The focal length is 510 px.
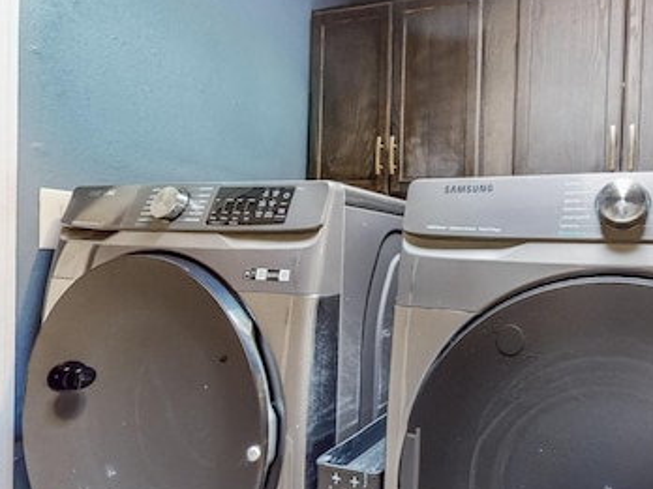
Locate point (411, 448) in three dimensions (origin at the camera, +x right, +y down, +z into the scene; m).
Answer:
(0.13, 0.31, 0.74)

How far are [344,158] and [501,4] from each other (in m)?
0.84

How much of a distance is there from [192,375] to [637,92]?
1661 mm

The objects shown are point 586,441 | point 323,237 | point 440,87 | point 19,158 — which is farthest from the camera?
point 440,87

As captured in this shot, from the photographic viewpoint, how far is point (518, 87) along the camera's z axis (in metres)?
1.84

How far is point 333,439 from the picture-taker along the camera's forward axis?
892 mm

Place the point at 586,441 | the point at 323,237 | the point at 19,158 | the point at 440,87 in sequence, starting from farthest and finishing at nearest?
the point at 440,87, the point at 19,158, the point at 323,237, the point at 586,441

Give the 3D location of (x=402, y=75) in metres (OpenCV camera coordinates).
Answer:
(0.32, -0.67, 2.06)

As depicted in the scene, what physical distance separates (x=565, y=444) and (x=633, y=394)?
0.11m

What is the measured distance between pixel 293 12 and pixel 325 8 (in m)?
0.19

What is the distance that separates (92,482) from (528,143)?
166 cm

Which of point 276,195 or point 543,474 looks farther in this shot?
point 276,195

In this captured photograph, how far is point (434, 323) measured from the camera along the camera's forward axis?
0.76 metres

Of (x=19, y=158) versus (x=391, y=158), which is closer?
(x=19, y=158)

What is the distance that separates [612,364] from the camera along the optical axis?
2.01ft

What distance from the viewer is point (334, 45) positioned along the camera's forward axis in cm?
219

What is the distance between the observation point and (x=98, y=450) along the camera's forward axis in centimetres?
103

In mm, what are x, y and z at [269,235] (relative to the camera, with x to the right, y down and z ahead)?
(-95, -14, 931)

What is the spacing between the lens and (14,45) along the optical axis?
1.22 meters

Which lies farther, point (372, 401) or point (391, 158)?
point (391, 158)

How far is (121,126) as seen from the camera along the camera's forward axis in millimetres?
1455

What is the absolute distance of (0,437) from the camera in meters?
1.16

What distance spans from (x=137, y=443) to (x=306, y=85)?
1.63 meters
